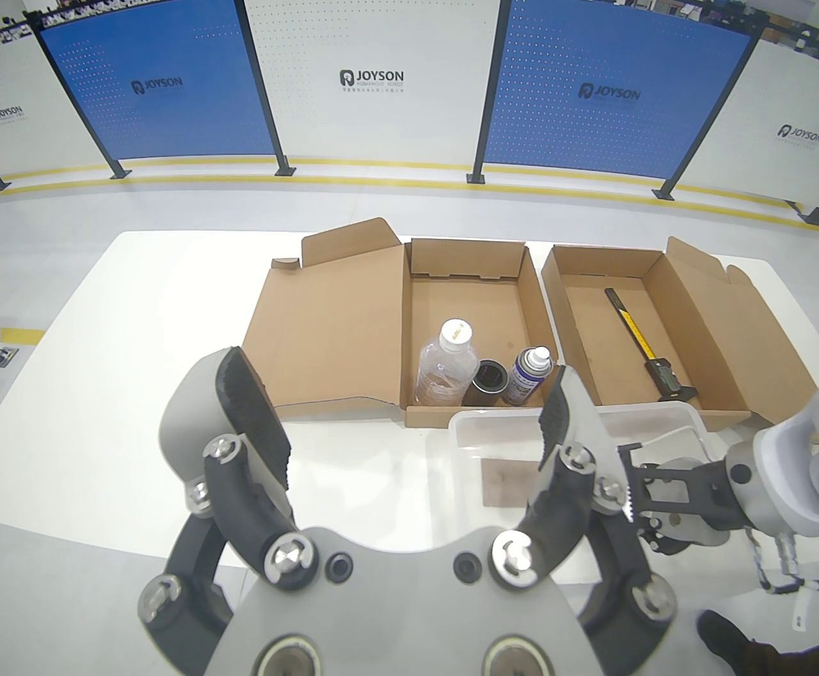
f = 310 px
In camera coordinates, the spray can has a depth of 369 mm.
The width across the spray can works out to 40 mm.
